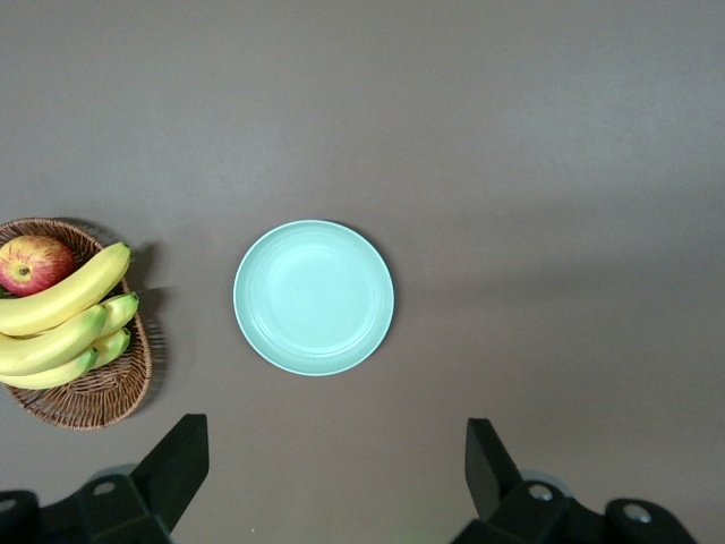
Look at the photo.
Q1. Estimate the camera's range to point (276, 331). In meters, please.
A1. About 0.570 m.

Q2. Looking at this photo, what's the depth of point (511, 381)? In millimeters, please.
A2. About 585 mm.

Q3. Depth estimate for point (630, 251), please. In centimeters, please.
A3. About 55.0 cm.

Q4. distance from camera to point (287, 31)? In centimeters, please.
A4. About 50.6 cm.

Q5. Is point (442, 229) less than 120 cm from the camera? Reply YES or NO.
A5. YES.

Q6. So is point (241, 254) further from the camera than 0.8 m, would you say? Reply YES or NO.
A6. NO.

